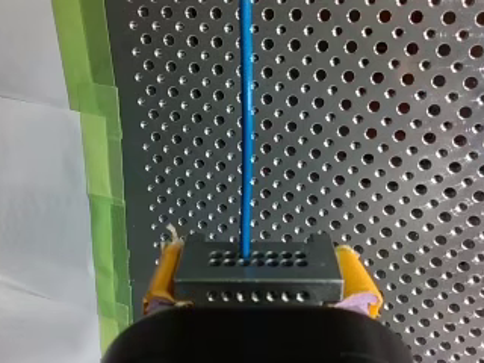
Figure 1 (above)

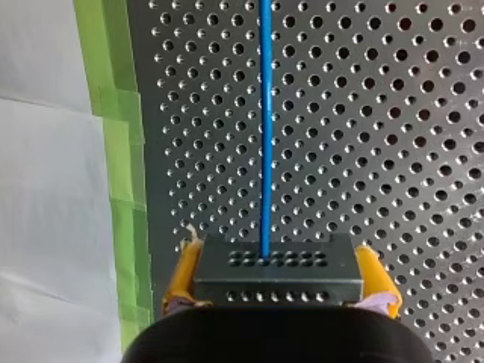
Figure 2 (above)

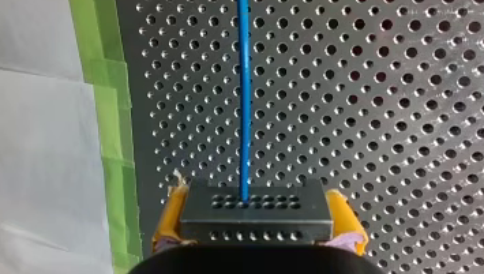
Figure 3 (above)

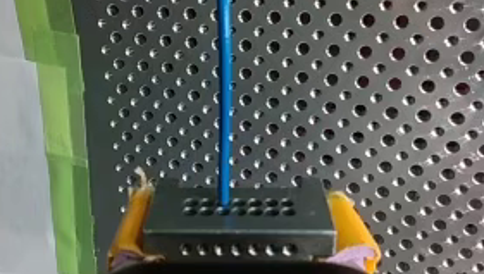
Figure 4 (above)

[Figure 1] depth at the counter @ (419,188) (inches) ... 13.7
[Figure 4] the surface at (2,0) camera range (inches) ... 15.7
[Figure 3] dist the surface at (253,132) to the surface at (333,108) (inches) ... 3.0
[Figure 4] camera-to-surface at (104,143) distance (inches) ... 16.8
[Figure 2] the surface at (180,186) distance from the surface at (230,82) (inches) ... 4.4
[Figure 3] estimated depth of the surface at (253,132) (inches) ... 15.0
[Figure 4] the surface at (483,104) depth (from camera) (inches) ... 13.0
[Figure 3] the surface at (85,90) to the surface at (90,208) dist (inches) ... 5.9
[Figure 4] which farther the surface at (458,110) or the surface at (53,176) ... surface at (53,176)
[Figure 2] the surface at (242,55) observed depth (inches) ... 13.9
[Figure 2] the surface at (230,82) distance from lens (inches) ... 14.4
